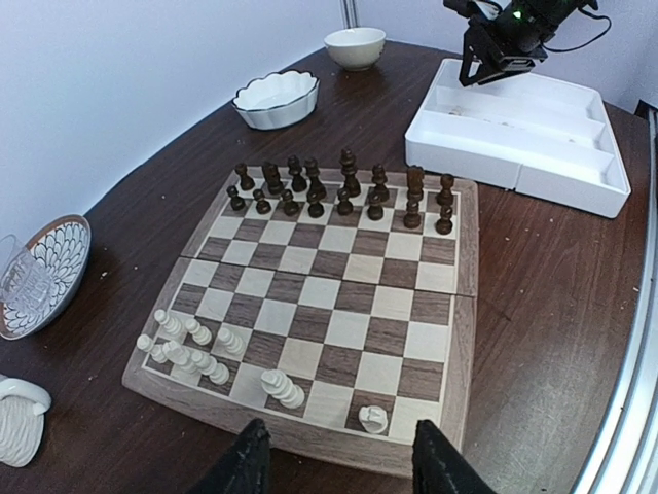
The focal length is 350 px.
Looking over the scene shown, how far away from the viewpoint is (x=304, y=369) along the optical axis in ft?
0.82

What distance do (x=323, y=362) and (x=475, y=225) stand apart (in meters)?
0.18

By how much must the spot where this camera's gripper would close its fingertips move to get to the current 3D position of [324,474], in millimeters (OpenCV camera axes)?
(-12, 107, 128)

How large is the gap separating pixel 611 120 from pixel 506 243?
14.93 inches

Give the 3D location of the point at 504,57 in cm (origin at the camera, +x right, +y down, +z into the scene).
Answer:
(17.8, -21.5, 30.2)

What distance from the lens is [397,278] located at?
28.4 centimetres

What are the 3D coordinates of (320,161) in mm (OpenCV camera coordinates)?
(-24, -124, 435)

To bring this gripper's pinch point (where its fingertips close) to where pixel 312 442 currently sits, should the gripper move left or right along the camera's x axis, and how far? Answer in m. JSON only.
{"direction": "left", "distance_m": 0.020}

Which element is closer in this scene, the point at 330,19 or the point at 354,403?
the point at 354,403

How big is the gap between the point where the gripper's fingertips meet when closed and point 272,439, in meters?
0.15

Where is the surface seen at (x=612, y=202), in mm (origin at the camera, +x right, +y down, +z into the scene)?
(304, -61, 300)

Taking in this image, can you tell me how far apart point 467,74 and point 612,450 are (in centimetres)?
43.6

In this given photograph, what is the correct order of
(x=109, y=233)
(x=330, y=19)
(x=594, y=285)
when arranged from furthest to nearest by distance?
1. (x=330, y=19)
2. (x=109, y=233)
3. (x=594, y=285)

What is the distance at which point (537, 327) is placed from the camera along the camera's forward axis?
0.860 ft

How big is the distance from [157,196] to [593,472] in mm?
591

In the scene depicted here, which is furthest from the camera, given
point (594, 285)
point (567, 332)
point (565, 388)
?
point (594, 285)

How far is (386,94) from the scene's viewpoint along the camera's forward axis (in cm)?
52.5

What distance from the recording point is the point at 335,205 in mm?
346

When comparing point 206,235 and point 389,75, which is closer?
point 206,235

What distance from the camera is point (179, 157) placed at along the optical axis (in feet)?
1.65

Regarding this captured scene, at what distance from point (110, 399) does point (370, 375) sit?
0.849 ft

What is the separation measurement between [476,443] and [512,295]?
0.13 meters

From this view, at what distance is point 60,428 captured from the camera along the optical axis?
0.840 ft

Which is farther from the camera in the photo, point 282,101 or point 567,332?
point 282,101

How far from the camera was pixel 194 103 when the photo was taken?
572 millimetres

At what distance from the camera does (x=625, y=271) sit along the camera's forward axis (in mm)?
274

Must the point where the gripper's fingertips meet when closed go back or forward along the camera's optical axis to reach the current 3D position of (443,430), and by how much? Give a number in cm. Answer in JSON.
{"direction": "forward", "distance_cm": 11.4}
